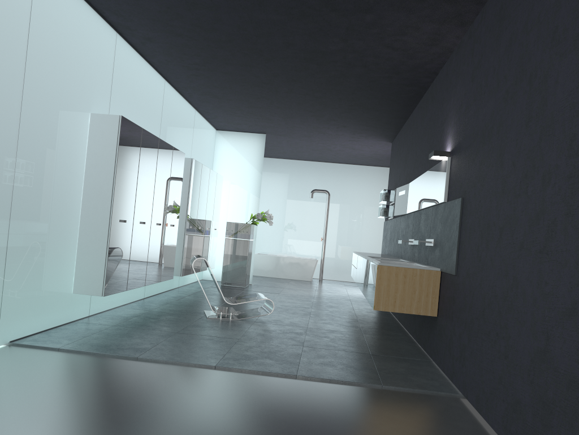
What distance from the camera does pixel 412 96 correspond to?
8.28 m

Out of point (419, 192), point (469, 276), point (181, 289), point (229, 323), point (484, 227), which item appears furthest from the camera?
point (181, 289)

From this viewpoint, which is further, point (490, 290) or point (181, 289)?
point (181, 289)

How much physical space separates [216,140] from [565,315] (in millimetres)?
10725

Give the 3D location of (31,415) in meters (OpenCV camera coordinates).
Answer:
(-1.68, 1.22, 3.27)

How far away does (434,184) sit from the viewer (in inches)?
256

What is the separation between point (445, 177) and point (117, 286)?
14.1ft

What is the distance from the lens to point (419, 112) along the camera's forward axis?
846 centimetres

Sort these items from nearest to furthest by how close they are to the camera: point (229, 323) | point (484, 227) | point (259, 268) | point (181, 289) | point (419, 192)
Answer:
point (484, 227), point (229, 323), point (419, 192), point (181, 289), point (259, 268)

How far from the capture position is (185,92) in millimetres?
9351

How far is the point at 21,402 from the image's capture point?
11.4ft

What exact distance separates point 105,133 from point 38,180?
3.92 ft

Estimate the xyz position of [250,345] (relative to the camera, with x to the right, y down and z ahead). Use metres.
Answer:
(-0.46, 1.35, 5.80)

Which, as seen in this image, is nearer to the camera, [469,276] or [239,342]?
[469,276]

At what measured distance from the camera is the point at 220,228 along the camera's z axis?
12561 millimetres

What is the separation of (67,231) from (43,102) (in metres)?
1.52

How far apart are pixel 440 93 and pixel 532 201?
3.86m

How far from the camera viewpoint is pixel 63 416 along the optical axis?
331cm

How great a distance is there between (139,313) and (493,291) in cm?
497

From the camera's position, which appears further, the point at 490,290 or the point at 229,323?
the point at 229,323

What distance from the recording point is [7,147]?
4.65 metres

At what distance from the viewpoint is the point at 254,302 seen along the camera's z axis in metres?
9.45

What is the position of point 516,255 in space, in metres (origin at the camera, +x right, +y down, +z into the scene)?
(1.63, 0.19, 3.59)
